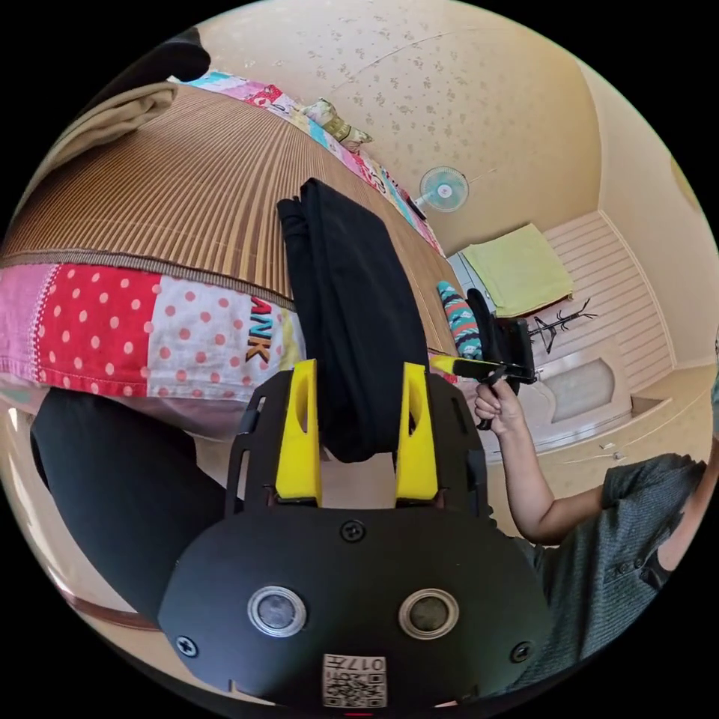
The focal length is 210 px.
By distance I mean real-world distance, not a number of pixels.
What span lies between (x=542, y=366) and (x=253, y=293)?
274.8 cm

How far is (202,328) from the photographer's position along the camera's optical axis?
147 millimetres

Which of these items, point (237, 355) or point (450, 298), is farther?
point (450, 298)

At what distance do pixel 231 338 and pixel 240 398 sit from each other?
0.06 meters

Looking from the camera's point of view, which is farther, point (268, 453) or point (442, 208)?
point (442, 208)

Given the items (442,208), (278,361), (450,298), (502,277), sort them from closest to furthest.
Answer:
(278,361) → (450,298) → (442,208) → (502,277)

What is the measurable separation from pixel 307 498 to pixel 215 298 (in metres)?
0.18

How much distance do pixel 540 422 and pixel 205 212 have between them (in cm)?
303.9

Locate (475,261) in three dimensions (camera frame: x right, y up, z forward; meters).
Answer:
(1.219, 1.145, 1.938)

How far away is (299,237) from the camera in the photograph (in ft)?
0.77

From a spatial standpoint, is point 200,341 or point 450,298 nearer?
point 200,341

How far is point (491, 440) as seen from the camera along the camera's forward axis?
209.9 centimetres

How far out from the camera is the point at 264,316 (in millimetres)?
197

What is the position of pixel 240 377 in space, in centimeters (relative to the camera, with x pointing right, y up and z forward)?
(-11.5, -0.9, 18.2)

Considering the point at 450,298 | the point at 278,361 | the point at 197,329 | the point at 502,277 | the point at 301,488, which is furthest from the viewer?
the point at 502,277

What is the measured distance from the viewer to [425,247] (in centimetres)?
102.4

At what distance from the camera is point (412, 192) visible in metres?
1.40

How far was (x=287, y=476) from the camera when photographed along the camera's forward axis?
64 mm

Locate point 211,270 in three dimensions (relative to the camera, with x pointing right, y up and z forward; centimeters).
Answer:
(-14.2, 9.0, 15.7)

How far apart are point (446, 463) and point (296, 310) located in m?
0.22

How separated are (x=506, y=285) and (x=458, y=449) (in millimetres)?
2419

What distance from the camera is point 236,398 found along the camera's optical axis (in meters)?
0.19

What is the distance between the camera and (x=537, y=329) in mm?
1827
